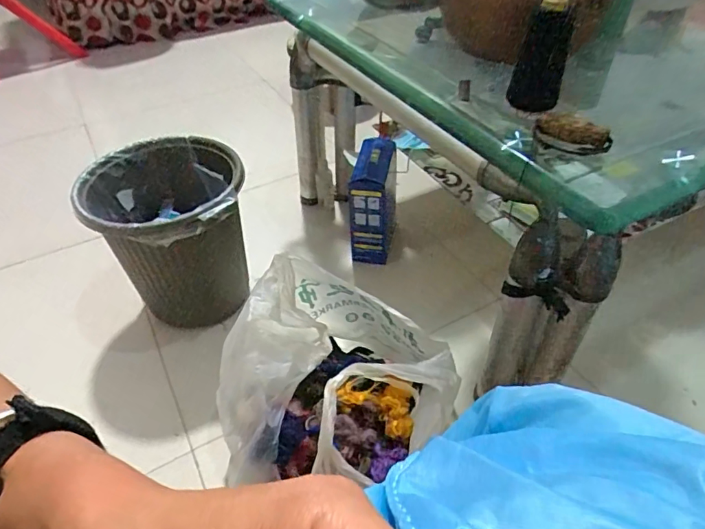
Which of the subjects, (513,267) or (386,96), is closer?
(513,267)

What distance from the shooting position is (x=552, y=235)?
0.499 m

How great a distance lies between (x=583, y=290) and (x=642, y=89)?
0.676 metres

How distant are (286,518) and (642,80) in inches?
43.04

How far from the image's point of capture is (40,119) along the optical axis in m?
1.823

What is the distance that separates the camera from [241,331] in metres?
0.583

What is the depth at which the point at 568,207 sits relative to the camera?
466 mm

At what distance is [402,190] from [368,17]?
1.377 feet

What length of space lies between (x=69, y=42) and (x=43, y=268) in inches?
50.67

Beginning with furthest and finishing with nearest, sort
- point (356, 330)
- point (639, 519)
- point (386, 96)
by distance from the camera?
1. point (356, 330)
2. point (386, 96)
3. point (639, 519)

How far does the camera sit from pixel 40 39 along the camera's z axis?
183.3 cm

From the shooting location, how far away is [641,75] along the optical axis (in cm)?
92.9

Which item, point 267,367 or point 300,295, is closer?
point 267,367

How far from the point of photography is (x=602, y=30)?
760mm

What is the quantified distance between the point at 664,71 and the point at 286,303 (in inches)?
34.40

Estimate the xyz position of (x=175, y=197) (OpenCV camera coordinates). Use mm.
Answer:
(-314, -119, 842)

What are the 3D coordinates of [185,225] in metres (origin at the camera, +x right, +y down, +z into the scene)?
(-0.234, -0.054, 0.665)

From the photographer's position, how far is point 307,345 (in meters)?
0.611

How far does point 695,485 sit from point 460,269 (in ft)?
2.521

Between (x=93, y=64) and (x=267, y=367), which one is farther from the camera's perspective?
(x=93, y=64)

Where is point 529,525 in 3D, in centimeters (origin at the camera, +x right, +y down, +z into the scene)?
(5.6, 8.3, 15.0)

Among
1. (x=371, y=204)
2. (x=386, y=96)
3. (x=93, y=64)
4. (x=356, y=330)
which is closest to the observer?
(x=386, y=96)

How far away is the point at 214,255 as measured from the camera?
794mm
